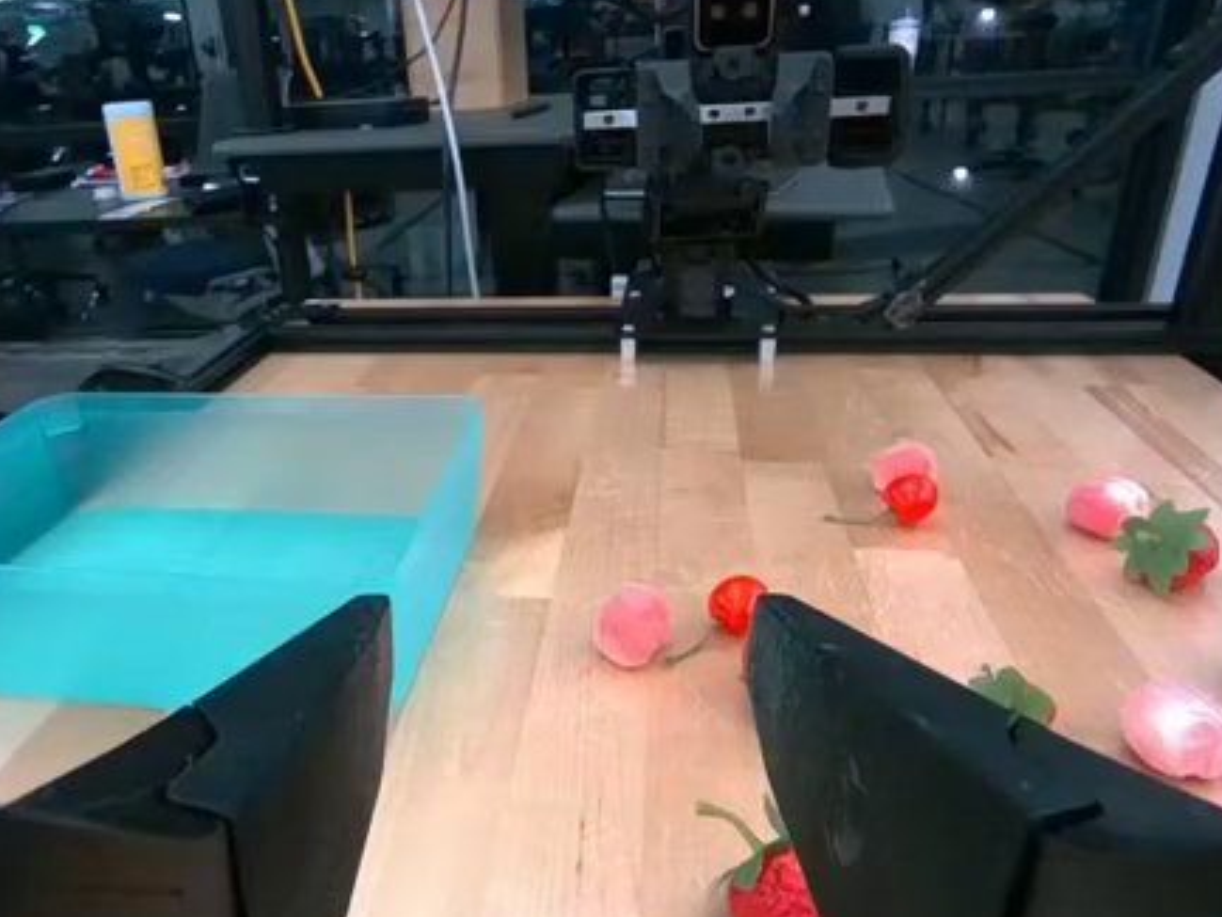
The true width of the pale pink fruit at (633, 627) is 3 cm.
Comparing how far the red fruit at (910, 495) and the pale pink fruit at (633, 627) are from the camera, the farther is the red fruit.
